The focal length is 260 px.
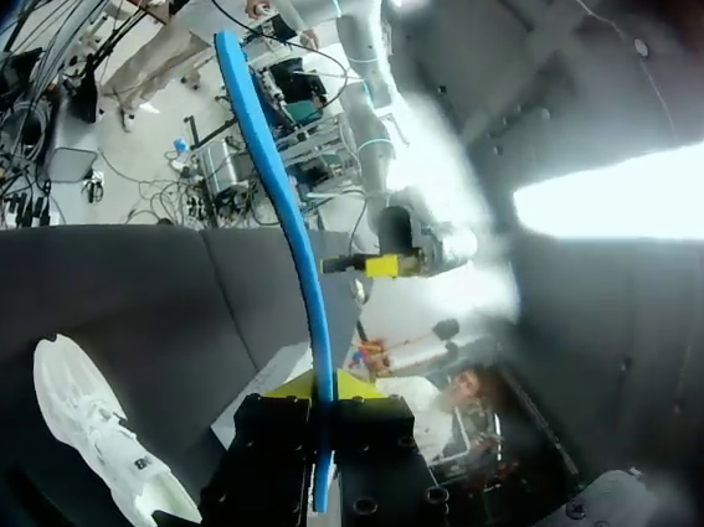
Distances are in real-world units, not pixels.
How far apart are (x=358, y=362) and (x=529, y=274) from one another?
336.2 centimetres

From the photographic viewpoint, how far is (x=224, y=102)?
103.04 inches

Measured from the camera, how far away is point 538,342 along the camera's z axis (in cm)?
377.6

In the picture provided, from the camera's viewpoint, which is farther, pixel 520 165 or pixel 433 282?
pixel 433 282

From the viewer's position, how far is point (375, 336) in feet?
16.16

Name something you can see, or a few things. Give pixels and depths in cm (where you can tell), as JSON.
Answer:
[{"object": "shoe", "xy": [96, 434]}, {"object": "insole", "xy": [282, 197], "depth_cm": 7.6}]

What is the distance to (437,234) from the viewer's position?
0.46m

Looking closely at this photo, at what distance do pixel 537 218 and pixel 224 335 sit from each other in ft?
7.87

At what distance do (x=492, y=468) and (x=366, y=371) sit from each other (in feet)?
9.45

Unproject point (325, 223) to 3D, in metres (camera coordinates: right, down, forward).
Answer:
(-0.480, -0.739, 4.824)

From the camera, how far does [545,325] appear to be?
11.324 ft

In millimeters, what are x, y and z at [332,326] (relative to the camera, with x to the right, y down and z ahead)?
(-96, 309, 1258)

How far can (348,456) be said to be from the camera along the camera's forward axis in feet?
0.21

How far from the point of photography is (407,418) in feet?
0.24

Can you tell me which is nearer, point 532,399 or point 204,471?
point 204,471

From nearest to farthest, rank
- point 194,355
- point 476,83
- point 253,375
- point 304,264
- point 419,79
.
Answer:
point 304,264 < point 194,355 < point 253,375 < point 476,83 < point 419,79

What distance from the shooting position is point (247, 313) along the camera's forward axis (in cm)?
62.2

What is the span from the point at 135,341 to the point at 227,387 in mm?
223
